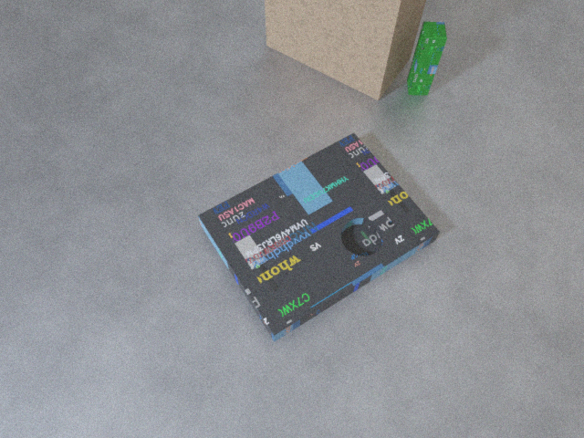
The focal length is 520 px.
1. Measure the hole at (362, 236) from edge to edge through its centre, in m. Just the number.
0.04
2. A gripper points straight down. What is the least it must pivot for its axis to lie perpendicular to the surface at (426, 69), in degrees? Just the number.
90
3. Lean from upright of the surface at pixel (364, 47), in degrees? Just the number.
0
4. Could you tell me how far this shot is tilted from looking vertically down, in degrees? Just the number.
28
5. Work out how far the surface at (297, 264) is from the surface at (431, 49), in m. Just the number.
0.24
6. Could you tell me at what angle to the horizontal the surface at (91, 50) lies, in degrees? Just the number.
0
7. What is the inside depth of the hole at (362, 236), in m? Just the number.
0.01
